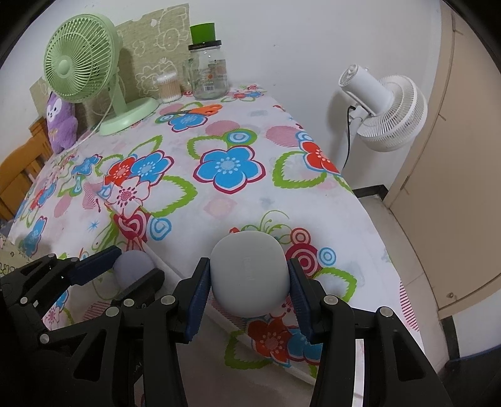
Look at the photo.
Ignore everything else; how wide is the grey case?
Answer:
The grey case: about 4.4 centimetres.
